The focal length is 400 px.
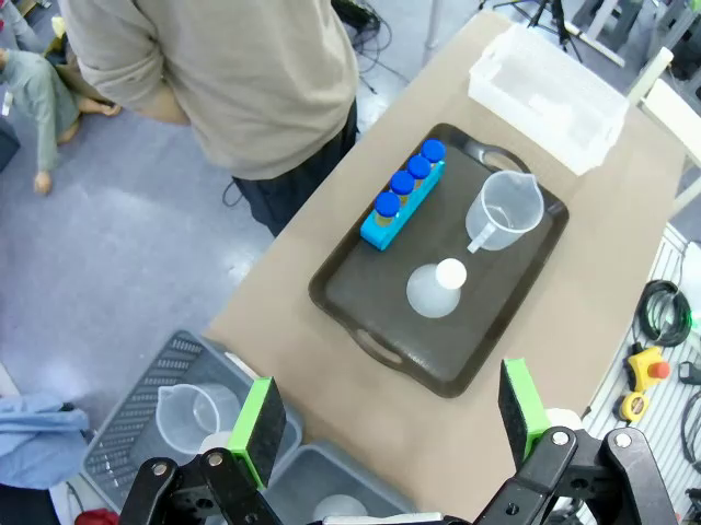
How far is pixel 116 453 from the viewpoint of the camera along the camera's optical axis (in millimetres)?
517

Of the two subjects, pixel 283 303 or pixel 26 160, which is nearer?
pixel 283 303

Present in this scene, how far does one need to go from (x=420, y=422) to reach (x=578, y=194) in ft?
1.64

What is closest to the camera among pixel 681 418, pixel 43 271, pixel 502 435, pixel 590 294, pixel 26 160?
pixel 502 435

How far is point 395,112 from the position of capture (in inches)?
27.40

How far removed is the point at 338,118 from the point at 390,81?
1246 mm

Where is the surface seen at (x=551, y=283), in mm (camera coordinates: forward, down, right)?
(620, 25, 336)

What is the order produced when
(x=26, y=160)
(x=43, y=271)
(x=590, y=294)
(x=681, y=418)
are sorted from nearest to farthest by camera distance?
(x=590, y=294) < (x=681, y=418) < (x=43, y=271) < (x=26, y=160)

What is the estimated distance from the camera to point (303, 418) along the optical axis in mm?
582

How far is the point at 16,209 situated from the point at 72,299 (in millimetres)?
790

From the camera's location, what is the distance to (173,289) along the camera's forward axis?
61.90 inches

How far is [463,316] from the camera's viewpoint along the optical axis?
609 millimetres

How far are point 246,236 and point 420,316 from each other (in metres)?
1.17

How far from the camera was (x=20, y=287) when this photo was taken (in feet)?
5.23

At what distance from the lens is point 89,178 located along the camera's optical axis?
1719mm

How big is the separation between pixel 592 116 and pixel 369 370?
0.68 m

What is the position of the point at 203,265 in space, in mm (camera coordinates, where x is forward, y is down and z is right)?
(1596, -15, -634)

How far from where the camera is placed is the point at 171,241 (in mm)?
1623

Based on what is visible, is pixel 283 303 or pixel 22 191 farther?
pixel 22 191

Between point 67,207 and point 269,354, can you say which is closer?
point 269,354

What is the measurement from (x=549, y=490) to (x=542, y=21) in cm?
250.4

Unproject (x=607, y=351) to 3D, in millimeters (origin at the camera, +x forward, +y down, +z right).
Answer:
(591, 146, 445)

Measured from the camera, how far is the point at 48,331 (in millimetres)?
1538
